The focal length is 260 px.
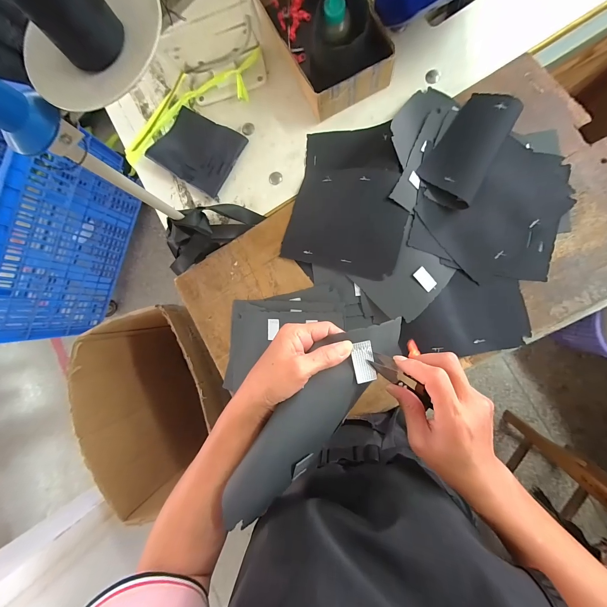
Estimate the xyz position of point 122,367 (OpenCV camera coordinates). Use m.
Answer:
(-0.628, 0.221, 0.919)

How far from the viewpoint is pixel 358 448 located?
35.7 cm

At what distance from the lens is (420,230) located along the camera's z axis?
41.6 centimetres

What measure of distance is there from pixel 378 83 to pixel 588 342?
1.095 metres

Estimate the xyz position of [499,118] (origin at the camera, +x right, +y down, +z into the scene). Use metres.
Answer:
(0.300, -0.284, 0.406)

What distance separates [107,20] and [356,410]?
0.531 metres

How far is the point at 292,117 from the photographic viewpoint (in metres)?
0.504

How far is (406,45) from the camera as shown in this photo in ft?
1.564

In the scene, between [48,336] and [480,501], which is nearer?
[480,501]

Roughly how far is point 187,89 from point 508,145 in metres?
0.592

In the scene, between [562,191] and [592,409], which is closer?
[562,191]

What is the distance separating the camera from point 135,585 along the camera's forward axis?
219mm

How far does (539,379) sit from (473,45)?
3.985 feet

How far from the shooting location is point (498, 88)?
43.9 cm

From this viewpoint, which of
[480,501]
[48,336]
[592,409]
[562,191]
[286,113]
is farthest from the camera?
[48,336]

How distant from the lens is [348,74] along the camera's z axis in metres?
0.418

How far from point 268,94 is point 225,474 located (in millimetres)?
623

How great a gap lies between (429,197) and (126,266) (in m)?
1.651

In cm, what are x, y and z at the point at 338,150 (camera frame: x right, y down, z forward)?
(6.1, -26.8, 46.4)

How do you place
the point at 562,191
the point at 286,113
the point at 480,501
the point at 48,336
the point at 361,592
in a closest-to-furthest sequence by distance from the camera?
the point at 361,592 < the point at 480,501 < the point at 562,191 < the point at 286,113 < the point at 48,336

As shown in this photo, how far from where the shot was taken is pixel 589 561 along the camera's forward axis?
0.221m

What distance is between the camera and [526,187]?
415mm

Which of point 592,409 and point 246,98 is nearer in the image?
point 246,98
